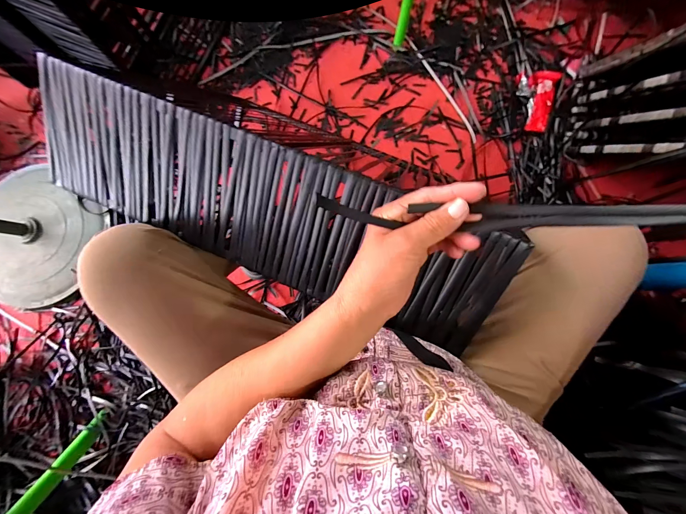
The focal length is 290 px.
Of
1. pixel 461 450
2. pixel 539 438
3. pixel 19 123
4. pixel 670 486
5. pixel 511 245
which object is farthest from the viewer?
pixel 19 123

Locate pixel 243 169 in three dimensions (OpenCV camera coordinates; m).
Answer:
(-0.131, -0.115, 0.382)

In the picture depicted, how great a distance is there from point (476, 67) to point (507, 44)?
0.14 m

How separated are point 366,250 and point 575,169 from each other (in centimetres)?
95.8

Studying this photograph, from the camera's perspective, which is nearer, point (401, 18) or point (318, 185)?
point (318, 185)

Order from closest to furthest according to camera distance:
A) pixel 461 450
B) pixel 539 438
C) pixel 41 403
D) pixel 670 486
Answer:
pixel 461 450 < pixel 539 438 < pixel 670 486 < pixel 41 403

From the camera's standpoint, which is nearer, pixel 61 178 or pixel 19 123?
pixel 61 178

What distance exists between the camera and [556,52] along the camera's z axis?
0.93 m

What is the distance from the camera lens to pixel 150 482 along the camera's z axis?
8.28 inches

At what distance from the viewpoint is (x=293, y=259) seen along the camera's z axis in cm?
41.2

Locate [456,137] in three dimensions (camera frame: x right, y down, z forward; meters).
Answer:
(0.357, -0.374, 0.916)

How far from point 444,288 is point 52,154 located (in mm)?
612

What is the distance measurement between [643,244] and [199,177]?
23.16 inches

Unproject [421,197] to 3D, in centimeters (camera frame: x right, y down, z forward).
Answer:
(6.6, -5.0, 24.6)

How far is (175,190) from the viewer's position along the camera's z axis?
0.42 metres

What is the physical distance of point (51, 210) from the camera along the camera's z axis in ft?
2.81

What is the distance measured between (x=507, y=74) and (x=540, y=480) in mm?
1126

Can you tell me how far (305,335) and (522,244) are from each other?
263mm

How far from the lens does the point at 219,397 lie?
9.98 inches

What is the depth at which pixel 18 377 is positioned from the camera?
2.718 feet

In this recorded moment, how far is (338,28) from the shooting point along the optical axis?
0.99 metres

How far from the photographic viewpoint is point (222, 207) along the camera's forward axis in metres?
0.41

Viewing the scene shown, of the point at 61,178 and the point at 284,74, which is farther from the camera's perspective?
the point at 284,74
